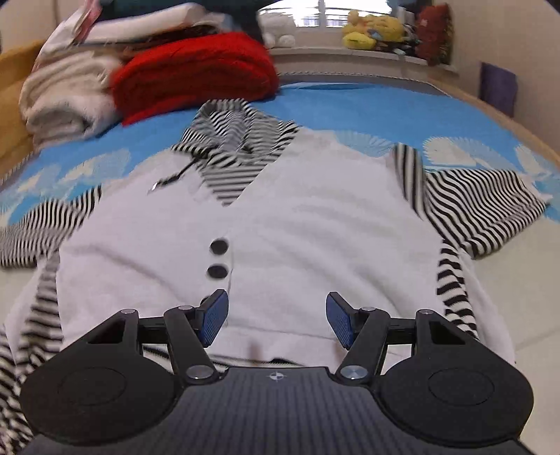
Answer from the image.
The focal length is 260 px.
The spot at pixel column 356, row 73 sits 43.7 inches from the camera.
From the viewpoint of this photo, the spot at pixel column 155, row 264 is 11.3 inches away.
Between the spot at pixel column 417, row 153 and the spot at pixel column 280, row 321, the one that comes first in depth is the spot at pixel column 280, row 321.
